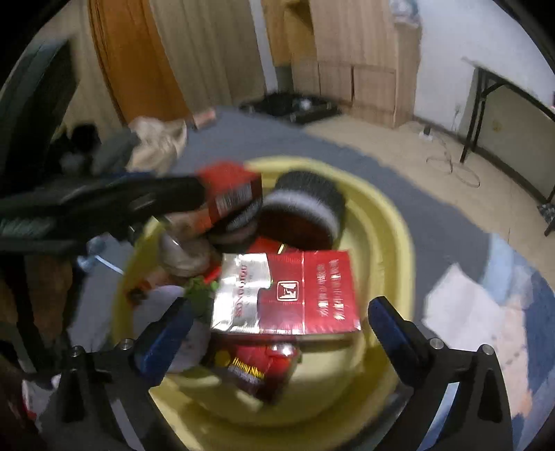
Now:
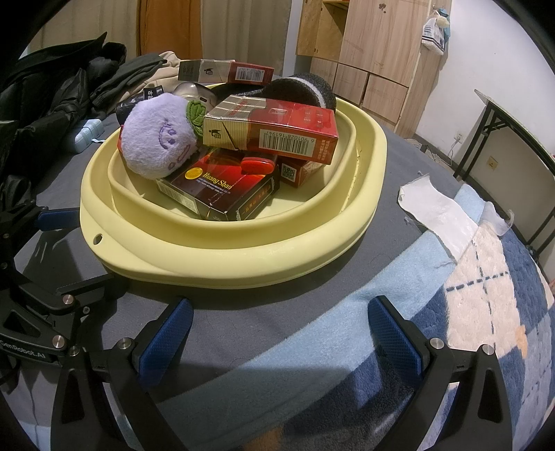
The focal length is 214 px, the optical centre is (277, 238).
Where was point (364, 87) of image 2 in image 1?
[351, 81]
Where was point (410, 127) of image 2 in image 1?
[407, 110]
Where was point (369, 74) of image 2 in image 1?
[353, 65]
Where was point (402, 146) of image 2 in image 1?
[409, 199]
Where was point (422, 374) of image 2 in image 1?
on the gripper
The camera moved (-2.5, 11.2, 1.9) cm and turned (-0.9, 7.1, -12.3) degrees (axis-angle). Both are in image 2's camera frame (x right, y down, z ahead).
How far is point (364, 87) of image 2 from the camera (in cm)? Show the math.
Match in image 1: (351, 81)
Lens distortion: too large to triangulate
Estimated depth ≈ 137.2 cm
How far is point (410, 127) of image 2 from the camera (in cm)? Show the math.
Match in image 1: (407, 110)
Lens distortion: too large to triangulate
Estimated depth ≈ 144.7 cm
